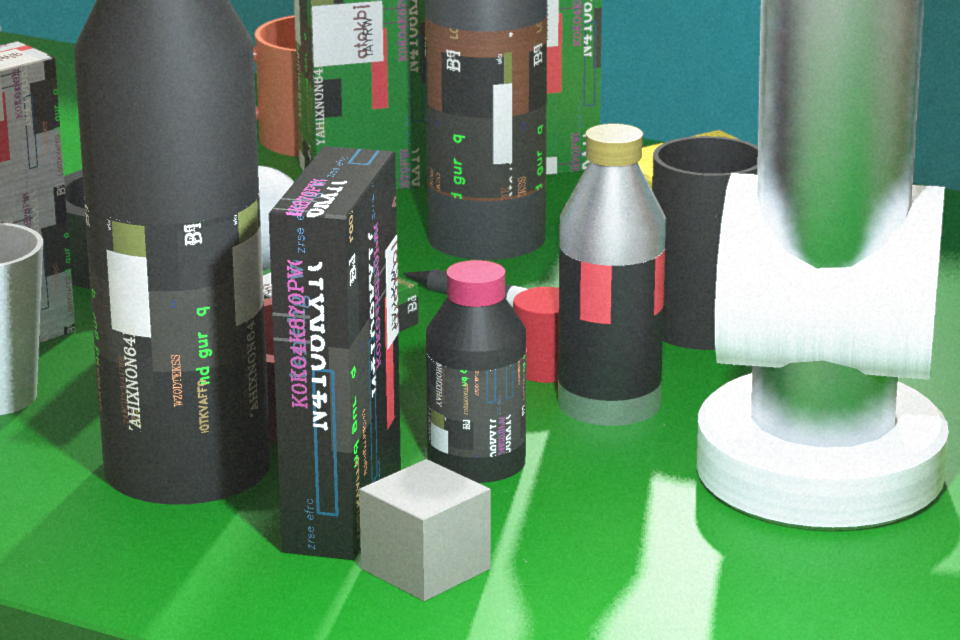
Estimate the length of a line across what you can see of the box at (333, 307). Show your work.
Physical size: about 20.3 cm
Edge pixels: (331, 147), (338, 558)
Apparent size = sqrt((338 - 331)^2 + (558 - 147)^2) = 411 px
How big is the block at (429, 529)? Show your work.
Physical size: about 6.3 cm
Edge pixels: (360, 530), (489, 529)
Apparent size = sqrt((489 - 360)^2 + (530 - 529)^2) = 129 px
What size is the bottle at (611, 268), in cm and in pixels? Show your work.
Physical size: about 16.5 cm
Edge pixels: (608, 425), (615, 124)
Apparent size = sqrt((615 - 608)^2 + (425 - 124)^2) = 301 px
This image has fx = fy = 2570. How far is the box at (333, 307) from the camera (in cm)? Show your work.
Depth = focal length * physical size / apparent size = 2570 * 20.3 / 411 = 126.9 cm
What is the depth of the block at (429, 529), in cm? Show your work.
Depth = focal length * physical size / apparent size = 2570 * 6.3 / 129 = 125.5 cm
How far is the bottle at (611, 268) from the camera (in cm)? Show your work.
Depth = focal length * physical size / apparent size = 2570 * 16.5 / 301 = 140.9 cm
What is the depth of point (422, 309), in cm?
154.8
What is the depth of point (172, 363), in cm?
128.8
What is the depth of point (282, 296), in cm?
121.6
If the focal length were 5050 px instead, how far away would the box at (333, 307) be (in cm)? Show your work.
Depth = focal length * physical size / apparent size = 5050 * 20.3 / 411 = 249.4 cm
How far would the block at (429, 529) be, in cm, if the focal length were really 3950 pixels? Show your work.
Depth = focal length * physical size / apparent size = 3950 * 6.3 / 129 = 192.9 cm
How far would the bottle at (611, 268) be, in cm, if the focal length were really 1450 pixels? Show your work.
Depth = focal length * physical size / apparent size = 1450 * 16.5 / 301 = 79.5 cm
